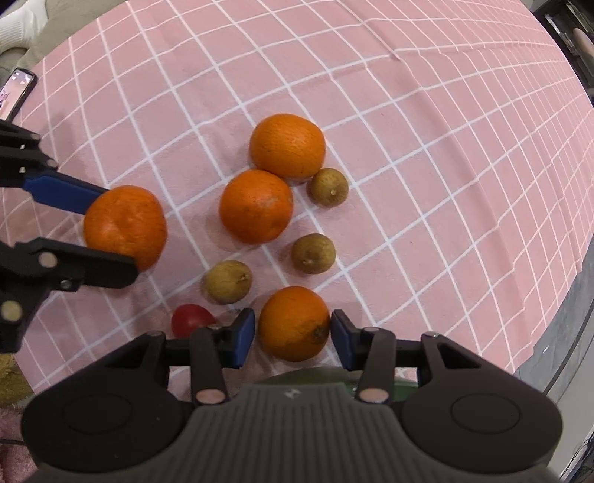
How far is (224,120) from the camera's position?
18.0 centimetres

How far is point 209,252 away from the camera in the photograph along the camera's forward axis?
0.574ft

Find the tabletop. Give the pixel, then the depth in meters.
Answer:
(427, 149), 0.201 meters

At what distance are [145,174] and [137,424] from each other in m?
0.17

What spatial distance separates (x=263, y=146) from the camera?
14.6 cm

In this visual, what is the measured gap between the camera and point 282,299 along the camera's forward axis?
0.14 metres

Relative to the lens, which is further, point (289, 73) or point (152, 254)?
point (289, 73)

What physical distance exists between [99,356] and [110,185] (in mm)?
126

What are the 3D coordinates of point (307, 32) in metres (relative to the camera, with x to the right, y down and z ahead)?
(0.012, -0.192, 0.193)

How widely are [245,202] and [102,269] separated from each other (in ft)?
0.26

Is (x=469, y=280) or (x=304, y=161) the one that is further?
(x=469, y=280)

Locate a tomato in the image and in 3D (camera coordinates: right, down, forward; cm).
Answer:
(191, 320), at (-5.9, 4.1, 15.1)

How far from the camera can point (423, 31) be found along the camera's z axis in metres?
0.21

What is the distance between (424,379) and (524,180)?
0.29m

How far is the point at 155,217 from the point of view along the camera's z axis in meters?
0.12

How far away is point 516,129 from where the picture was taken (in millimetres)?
224

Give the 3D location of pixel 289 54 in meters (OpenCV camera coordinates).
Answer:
(-0.004, -0.161, 0.189)

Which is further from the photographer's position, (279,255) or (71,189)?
(279,255)

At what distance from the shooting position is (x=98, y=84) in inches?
6.55
